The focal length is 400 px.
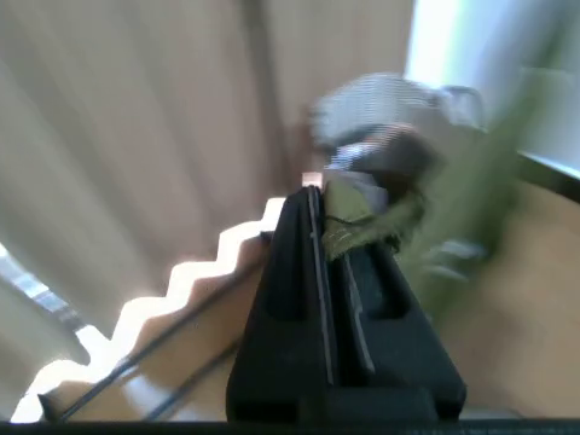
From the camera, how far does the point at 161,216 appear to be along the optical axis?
1.02m

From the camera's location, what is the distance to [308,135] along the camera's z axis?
1.20 meters

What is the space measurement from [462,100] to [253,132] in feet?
1.66

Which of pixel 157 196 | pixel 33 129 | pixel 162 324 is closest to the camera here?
pixel 33 129

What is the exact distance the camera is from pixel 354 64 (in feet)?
3.87

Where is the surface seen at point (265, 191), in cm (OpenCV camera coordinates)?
(-7.7, -8.2, 121.8)

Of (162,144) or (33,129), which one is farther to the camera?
(162,144)

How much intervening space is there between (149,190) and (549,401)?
102.2cm

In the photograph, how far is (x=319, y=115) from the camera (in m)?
0.96

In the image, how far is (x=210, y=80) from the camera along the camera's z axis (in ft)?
2.92

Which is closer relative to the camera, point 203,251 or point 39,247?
point 39,247

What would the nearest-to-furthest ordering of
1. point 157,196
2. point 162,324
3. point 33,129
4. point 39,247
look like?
1. point 33,129
2. point 39,247
3. point 157,196
4. point 162,324

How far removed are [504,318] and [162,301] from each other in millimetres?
920

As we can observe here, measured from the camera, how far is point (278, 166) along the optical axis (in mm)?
1192

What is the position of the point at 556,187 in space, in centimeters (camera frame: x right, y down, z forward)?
(85.9, -9.6, 128.1)

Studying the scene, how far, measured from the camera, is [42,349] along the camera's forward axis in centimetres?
97.2

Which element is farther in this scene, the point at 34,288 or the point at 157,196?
the point at 157,196

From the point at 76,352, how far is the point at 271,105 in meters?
0.80

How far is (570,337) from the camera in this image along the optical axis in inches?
37.67

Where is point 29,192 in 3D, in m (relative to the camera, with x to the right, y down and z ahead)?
(-0.502, -0.048, 0.767)

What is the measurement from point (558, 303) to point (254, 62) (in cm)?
97.6

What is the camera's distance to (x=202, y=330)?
111.1cm

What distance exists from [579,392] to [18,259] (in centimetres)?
121.9
